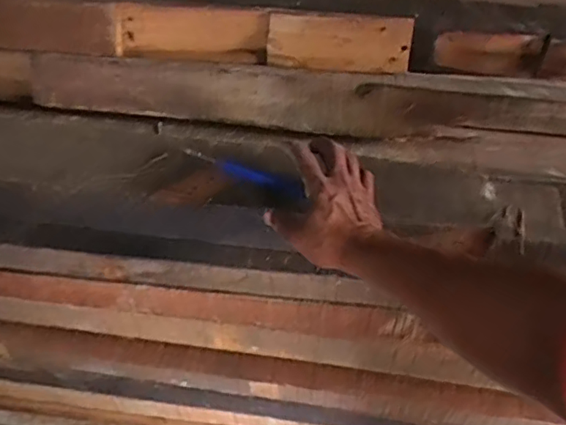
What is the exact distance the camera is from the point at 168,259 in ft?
2.502

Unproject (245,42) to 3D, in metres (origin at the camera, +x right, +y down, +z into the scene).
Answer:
(-0.053, -0.239, 0.824)

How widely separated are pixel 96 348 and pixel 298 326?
1.241 ft

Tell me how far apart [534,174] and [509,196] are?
4.35 inches

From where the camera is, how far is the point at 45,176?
0.737 metres

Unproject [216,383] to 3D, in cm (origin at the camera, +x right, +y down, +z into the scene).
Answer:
(-11.4, 29.4, 100.0)

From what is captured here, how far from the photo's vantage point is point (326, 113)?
2.564 ft

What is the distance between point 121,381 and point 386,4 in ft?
2.555

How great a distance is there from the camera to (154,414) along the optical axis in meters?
1.132

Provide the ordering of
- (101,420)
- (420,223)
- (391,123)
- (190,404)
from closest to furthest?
(420,223) → (391,123) → (190,404) → (101,420)

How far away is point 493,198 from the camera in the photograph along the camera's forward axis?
2.303 feet

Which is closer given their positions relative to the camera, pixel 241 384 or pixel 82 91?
pixel 82 91

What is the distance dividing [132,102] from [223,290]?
293 mm

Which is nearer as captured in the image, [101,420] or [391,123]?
[391,123]

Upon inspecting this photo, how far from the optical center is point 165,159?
2.448ft

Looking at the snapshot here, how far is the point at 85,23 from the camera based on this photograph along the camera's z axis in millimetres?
788

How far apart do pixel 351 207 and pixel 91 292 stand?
1.486 ft

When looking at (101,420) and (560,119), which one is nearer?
(560,119)

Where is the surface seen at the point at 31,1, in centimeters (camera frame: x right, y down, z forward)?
(-34.5, -28.9, 79.9)

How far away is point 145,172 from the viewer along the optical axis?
29.04 inches

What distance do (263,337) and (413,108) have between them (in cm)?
40.4

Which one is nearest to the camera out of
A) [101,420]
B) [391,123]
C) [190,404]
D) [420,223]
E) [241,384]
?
[420,223]

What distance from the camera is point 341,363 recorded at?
0.902m
